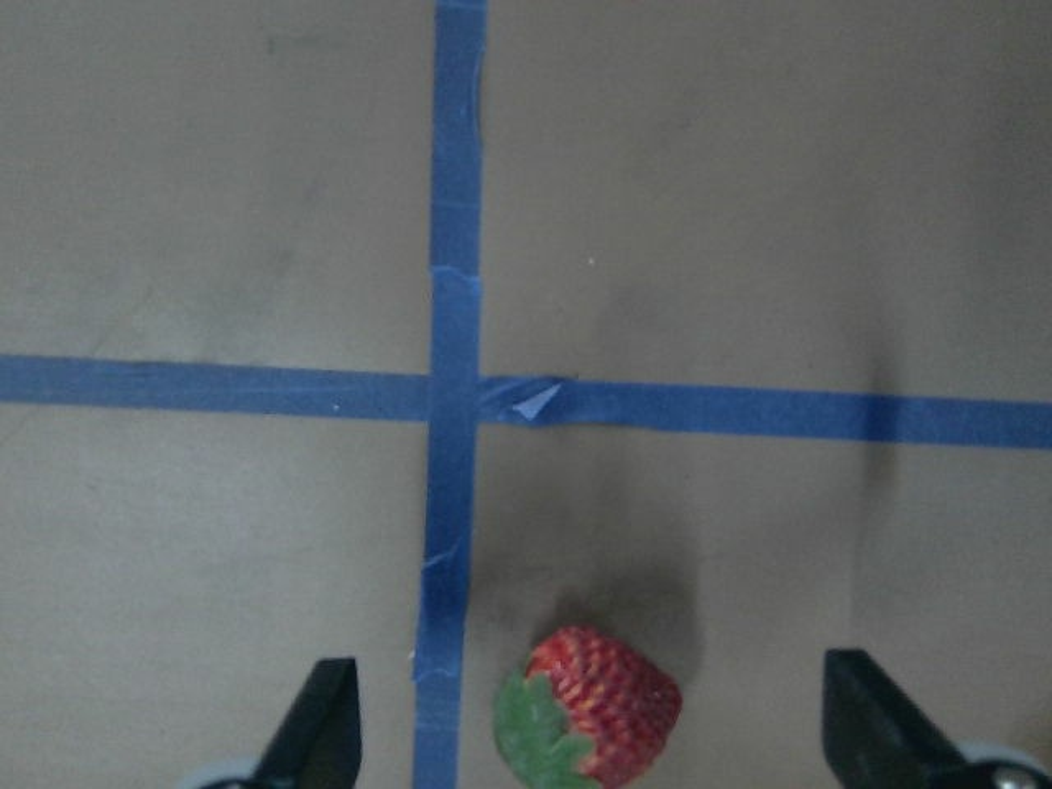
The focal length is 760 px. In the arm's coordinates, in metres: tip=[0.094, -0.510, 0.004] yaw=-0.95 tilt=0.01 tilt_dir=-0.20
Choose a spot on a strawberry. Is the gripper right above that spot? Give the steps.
Strawberry: pixel (589, 704)
Going straight down, the gripper lands at: (586, 672)
Offset right in the image ≈ 0.000 m
Offset up in the image ≈ 0.000 m
Image right, in the arm's axes = (cos(yaw), sin(yaw)) = (cos(-0.95), sin(-0.95)) = (0.582, -0.813)
Image up, in the arm's axes = (-sin(yaw), cos(yaw)) = (0.813, 0.582)
Move = offset right × image right + offset up × image up = 0.000 × (0.582, -0.813) + 0.000 × (0.813, 0.582) = (0.000, 0.000) m
Target = tip + move = (0.094, -0.510) + (0.000, 0.000) = (0.094, -0.510) m
Distance to move = √(0.000² + 0.000²) = 0.000 m
Lined up (within 0.02 m)? 0.000 < 0.02, so yes
